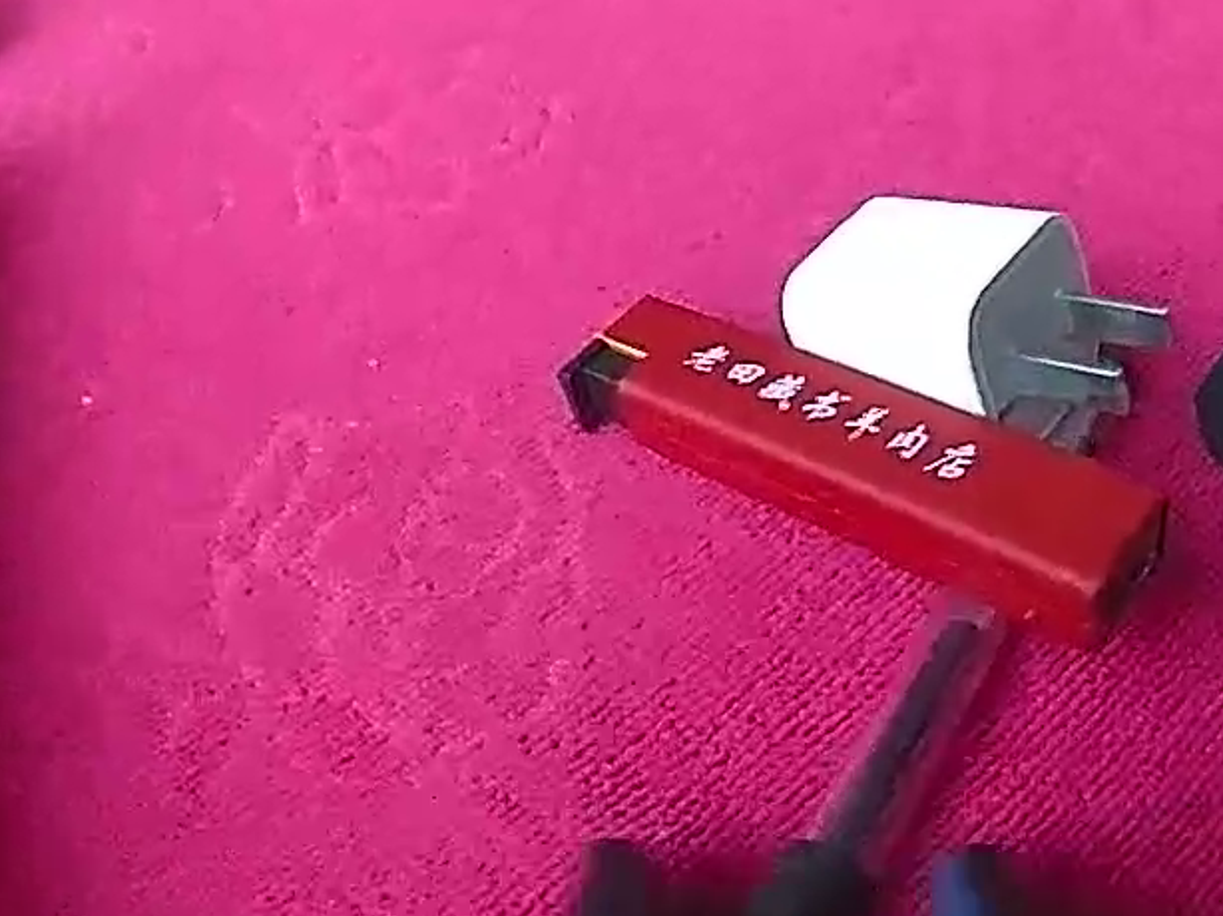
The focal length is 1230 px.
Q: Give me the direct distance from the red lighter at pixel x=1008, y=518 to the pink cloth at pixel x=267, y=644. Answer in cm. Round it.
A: roughly 9cm
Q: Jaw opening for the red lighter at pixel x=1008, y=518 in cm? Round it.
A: Roughly 2cm.
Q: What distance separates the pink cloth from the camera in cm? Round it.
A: It's about 15cm away.
